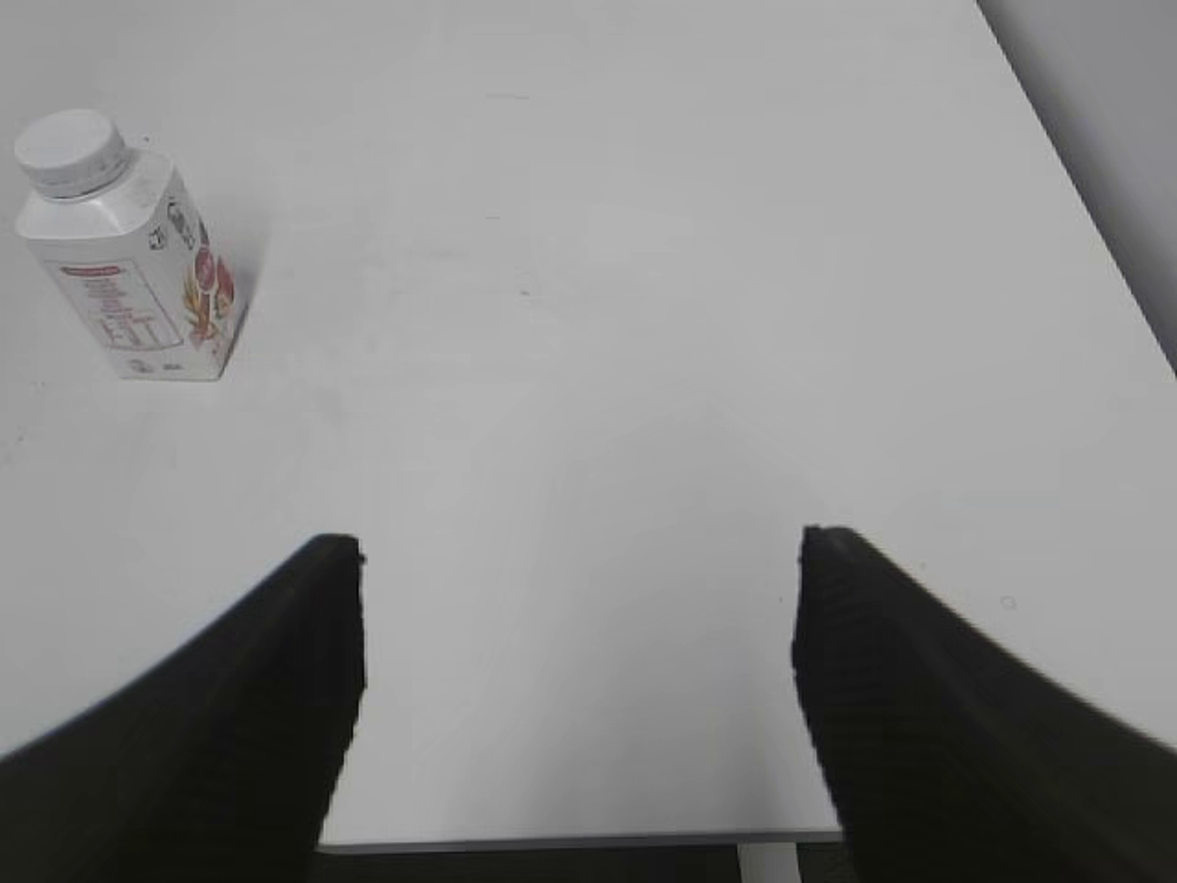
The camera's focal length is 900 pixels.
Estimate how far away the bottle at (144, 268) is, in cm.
38.2
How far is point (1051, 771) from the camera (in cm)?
6.8
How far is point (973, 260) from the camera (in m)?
0.49
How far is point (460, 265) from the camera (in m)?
0.49
